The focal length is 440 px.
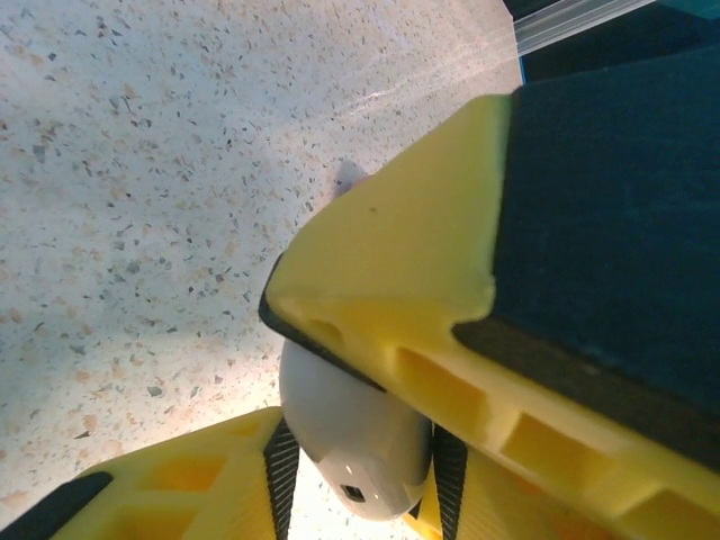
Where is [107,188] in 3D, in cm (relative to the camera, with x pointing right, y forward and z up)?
(-7.0, 12.0, 2.2)

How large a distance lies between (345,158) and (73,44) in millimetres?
124

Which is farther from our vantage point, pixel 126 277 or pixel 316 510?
pixel 316 510

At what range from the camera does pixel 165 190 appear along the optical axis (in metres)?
0.135

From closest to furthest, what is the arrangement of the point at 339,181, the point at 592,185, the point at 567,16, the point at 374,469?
the point at 592,185
the point at 374,469
the point at 339,181
the point at 567,16

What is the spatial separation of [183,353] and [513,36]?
0.659m

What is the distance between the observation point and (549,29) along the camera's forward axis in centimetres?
64.1

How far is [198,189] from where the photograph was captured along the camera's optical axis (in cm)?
14.5

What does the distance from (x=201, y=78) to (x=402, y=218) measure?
135mm

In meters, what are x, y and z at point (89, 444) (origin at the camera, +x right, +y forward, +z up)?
(-0.067, 0.107, -0.043)

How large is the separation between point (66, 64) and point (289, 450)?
0.115 metres

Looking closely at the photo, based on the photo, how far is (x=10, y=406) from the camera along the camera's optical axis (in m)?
0.096

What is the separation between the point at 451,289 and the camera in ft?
0.128

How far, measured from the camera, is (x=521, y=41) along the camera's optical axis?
2.171 feet

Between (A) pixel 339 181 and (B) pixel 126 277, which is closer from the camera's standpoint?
(B) pixel 126 277

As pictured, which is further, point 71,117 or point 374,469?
point 71,117

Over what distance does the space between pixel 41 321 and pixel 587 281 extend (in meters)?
0.116

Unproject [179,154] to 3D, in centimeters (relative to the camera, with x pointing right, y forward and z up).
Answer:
(-5.8, 14.1, 3.7)

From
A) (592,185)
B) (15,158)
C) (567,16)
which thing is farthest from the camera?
(567,16)

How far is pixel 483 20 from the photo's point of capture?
48.9 cm

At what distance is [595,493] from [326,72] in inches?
8.54

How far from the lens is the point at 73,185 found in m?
0.113

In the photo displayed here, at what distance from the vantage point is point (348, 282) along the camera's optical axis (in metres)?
0.048
